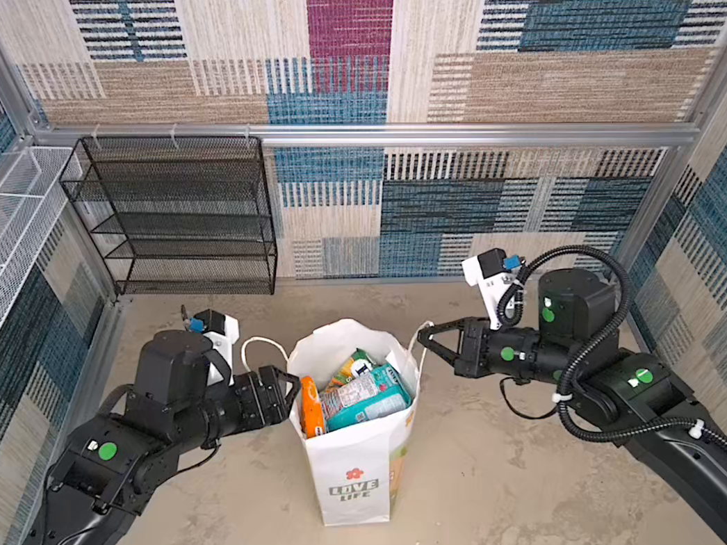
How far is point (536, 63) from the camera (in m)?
0.902
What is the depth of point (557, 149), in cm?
104.7
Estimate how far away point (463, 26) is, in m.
0.851
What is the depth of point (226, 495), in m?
0.912
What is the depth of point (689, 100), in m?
0.962
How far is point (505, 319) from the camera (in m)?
0.599
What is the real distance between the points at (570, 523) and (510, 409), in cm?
39.8
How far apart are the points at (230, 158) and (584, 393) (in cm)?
79.1
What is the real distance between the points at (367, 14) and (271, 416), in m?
0.647
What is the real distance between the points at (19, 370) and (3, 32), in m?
0.550
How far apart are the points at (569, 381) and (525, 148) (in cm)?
68.8
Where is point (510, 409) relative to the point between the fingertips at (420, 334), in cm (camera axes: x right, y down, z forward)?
9.6, 8.6, -6.6
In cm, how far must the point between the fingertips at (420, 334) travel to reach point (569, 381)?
21.2
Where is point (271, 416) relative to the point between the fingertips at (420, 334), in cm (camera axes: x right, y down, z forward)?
-18.2, 9.3, -7.6
